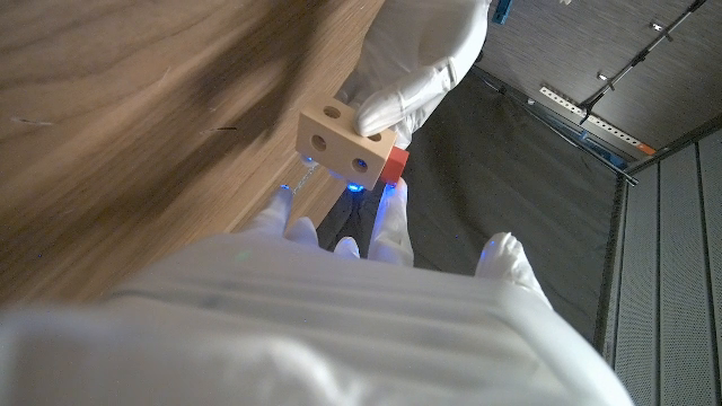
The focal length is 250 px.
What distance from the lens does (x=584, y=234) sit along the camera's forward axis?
0.821 m

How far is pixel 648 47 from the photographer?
4.657 feet

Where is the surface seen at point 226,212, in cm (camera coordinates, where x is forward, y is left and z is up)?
(28.2, 15.7, -0.1)

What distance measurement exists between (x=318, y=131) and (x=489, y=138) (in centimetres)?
92.2

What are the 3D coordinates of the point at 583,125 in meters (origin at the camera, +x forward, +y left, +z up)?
(1.859, -1.617, 0.589)

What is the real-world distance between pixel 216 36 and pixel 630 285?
1918 mm

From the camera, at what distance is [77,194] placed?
14.6cm

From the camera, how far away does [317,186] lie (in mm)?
509

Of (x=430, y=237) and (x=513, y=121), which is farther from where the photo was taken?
(x=513, y=121)

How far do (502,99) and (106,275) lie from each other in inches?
47.04

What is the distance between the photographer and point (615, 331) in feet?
3.961

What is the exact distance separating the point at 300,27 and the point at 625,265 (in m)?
1.893

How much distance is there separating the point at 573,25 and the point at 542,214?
1458 mm

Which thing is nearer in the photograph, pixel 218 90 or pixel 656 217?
pixel 218 90

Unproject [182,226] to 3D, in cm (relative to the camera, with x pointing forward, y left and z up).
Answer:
(23.4, 17.1, -1.2)

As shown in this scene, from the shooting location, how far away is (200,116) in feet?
0.630

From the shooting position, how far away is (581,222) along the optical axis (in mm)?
836

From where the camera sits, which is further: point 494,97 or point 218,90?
point 494,97

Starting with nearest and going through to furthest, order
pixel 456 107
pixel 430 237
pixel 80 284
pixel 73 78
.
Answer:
pixel 73 78, pixel 80 284, pixel 430 237, pixel 456 107

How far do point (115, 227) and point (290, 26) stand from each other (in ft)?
0.667

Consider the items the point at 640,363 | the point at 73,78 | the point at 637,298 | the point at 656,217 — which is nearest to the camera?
the point at 73,78

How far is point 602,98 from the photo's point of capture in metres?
1.708

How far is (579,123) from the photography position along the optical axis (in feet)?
6.087
